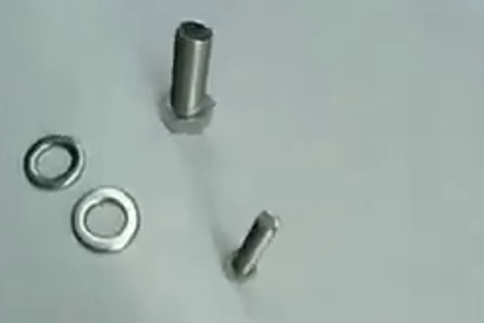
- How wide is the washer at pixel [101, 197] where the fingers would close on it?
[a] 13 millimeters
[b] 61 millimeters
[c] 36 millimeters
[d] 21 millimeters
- c
